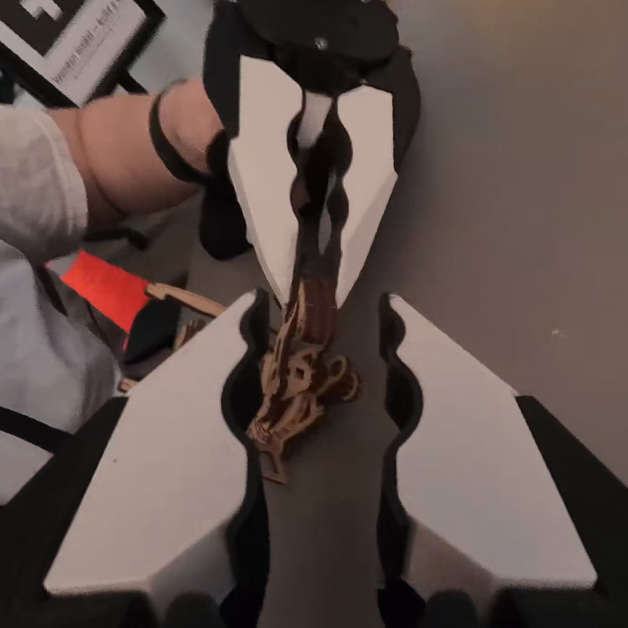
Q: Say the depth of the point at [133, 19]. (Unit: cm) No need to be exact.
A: 83
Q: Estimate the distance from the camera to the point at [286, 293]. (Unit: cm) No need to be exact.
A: 18
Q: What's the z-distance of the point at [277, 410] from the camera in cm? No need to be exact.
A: 21
